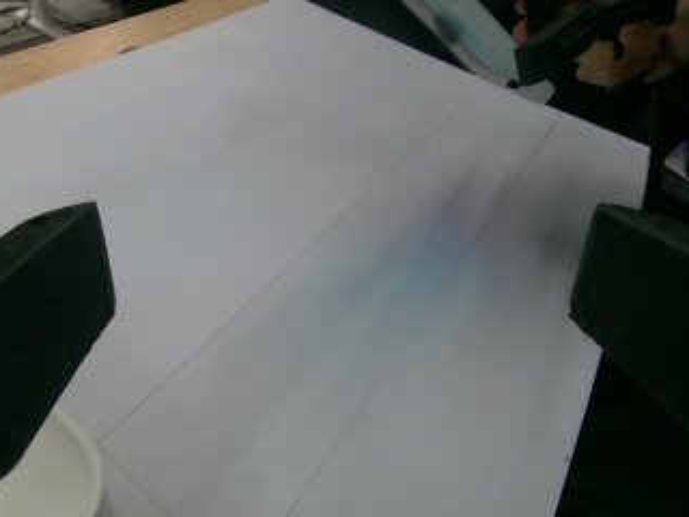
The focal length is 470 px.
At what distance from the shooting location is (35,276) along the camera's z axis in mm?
65

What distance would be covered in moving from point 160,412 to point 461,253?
0.781 ft

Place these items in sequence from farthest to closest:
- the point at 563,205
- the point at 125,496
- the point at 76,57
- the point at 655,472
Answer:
the point at 76,57
the point at 563,205
the point at 655,472
the point at 125,496

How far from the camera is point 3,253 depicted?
0.215 ft

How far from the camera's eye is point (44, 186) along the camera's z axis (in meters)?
0.322

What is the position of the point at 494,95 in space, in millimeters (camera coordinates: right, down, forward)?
(172, -189, 553)

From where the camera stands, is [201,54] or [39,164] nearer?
[39,164]

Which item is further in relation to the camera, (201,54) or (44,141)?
(201,54)

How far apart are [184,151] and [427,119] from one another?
0.816 feet

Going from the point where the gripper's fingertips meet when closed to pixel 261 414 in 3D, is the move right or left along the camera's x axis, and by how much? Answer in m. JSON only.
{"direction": "left", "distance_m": 0.041}

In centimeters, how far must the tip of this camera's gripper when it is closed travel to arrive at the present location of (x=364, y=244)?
23.9

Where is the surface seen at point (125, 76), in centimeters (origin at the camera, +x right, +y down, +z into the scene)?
(-21.1, -17.6, 43.6)

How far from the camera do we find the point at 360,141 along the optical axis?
43.5cm

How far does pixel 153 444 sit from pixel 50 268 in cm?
18.6

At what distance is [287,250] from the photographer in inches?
12.85

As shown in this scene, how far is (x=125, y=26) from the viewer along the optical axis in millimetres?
540

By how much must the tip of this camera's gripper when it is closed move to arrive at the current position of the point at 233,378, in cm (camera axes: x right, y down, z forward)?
(-5.9, 7.1, 14.8)

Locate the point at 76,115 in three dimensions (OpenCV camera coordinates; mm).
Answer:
(-229, -123, 383)

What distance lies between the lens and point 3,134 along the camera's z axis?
350 millimetres

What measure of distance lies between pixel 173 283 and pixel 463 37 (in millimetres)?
242

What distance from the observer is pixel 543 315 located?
336 mm

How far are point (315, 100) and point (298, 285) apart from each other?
0.788 feet

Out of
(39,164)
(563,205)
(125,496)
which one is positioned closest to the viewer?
(125,496)

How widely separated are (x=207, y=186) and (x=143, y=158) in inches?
2.37

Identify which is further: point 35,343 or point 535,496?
point 535,496

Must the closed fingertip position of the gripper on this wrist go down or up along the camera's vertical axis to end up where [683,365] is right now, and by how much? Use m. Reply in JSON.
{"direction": "down", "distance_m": 0.020}

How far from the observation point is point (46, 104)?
38.5 cm
